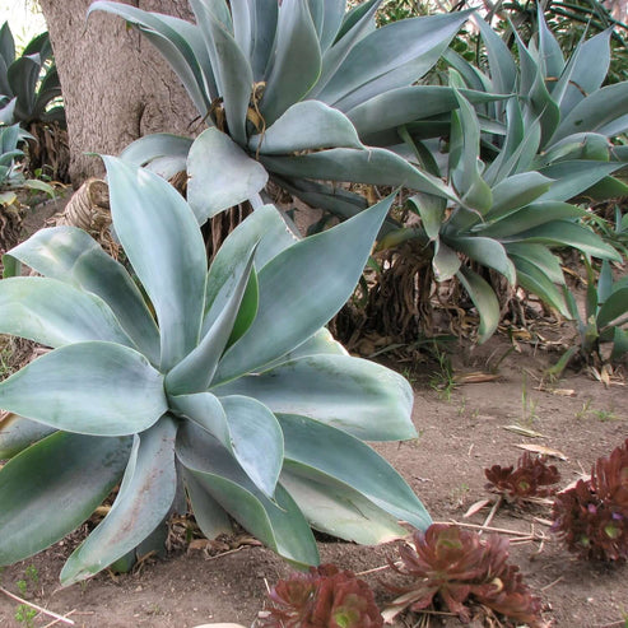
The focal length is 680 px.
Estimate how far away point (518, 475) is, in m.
1.364
